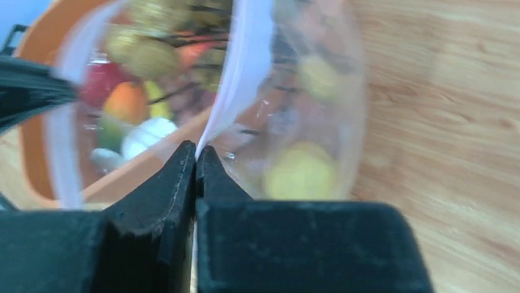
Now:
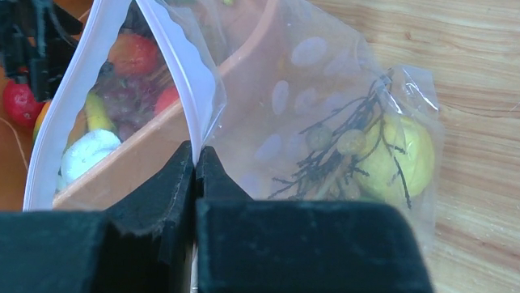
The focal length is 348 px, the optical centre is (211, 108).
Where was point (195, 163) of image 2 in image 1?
on the gripper
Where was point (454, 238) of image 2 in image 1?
out of view
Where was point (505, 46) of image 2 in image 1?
out of view
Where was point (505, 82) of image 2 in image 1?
out of view
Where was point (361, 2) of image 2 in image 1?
[430, 11]
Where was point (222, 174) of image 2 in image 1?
on the gripper
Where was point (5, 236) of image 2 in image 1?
on the gripper
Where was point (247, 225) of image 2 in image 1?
on the gripper
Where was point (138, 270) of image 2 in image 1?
on the gripper
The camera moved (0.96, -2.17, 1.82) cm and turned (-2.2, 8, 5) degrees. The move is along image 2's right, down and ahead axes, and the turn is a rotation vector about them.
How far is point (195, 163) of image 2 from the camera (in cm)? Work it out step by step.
Same point in image 1: it moves with the camera, so can't triangulate
Depth ≈ 12.0 cm
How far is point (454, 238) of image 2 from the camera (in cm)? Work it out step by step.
Same point in image 1: out of view, so can't triangulate
Depth ≈ 31.4 cm
